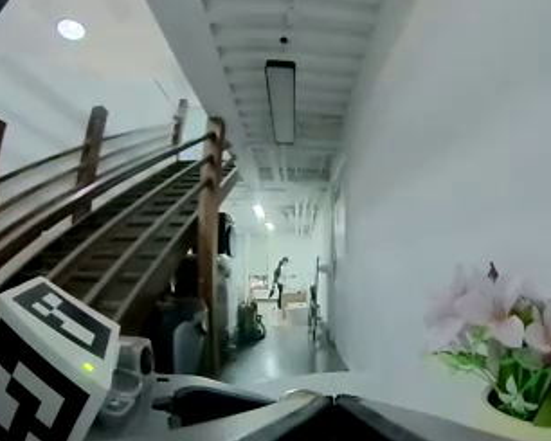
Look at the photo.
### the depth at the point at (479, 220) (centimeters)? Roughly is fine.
59 centimeters.

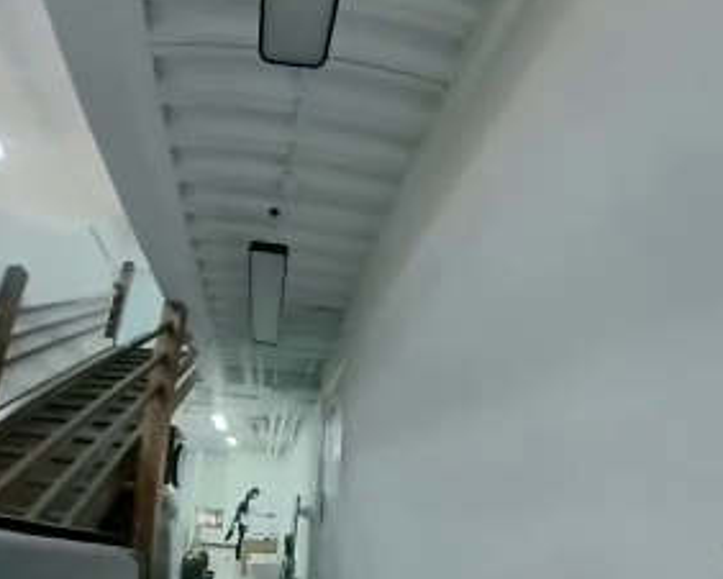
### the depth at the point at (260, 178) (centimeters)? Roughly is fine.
226 centimeters.

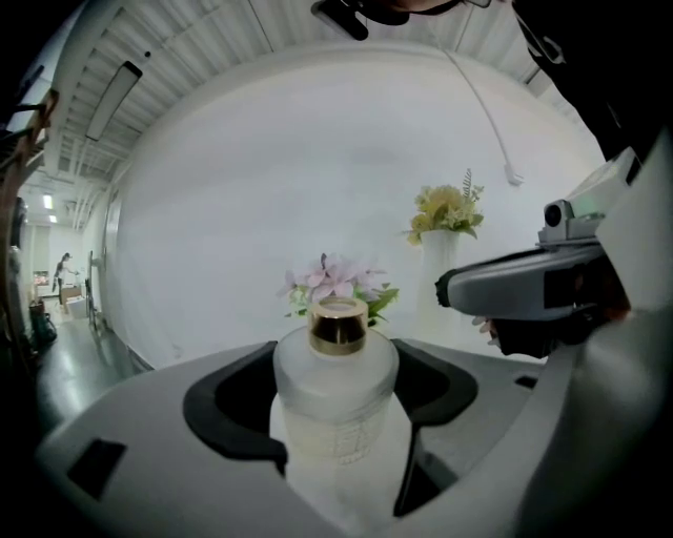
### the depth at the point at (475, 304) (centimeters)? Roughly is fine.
7 centimeters.

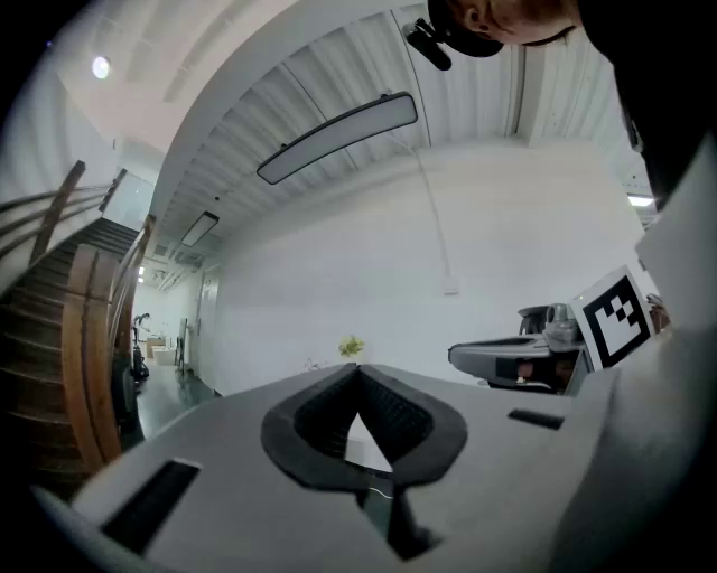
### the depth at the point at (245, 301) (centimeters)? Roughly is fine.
182 centimeters.

